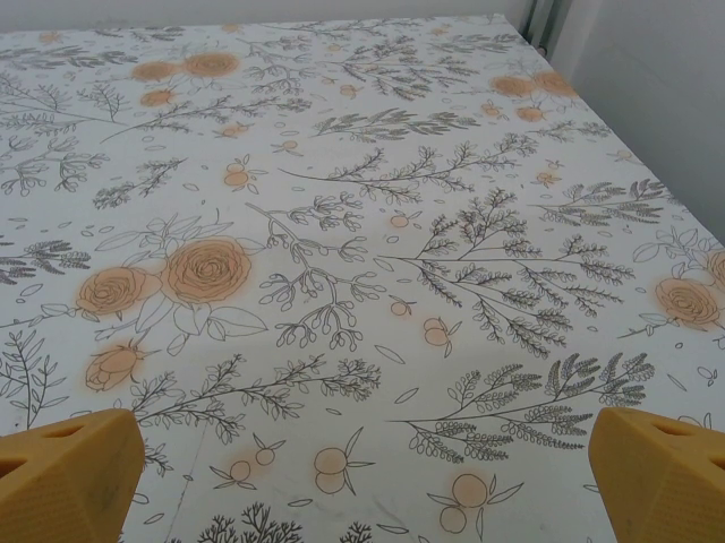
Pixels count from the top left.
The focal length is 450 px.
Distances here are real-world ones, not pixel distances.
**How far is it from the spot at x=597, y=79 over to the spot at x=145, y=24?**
0.419 m

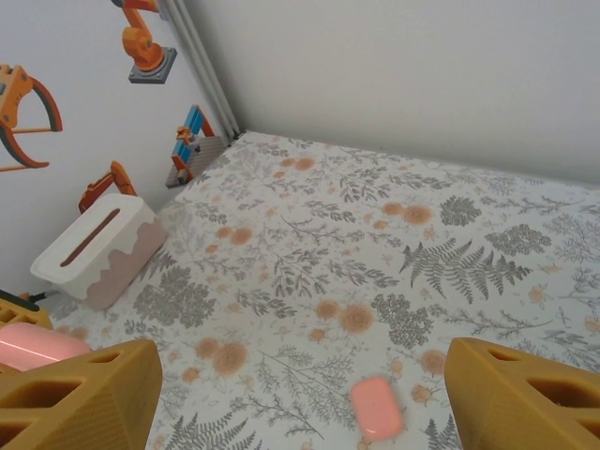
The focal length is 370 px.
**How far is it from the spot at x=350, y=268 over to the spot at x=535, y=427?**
0.471 m

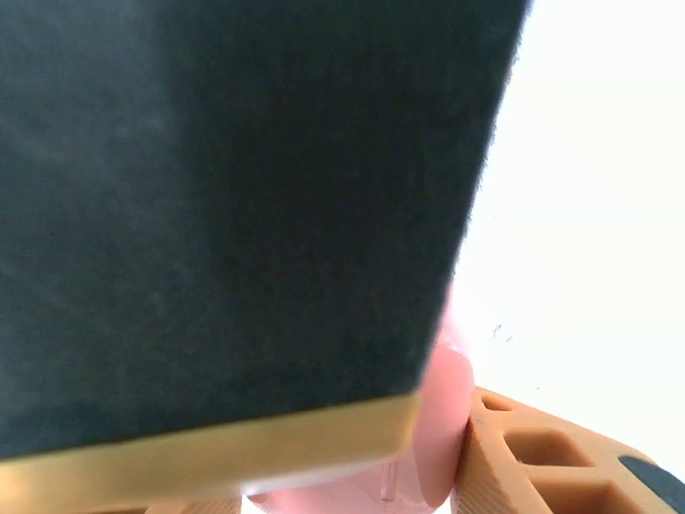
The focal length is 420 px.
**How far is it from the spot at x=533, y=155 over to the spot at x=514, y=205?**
0.090 m

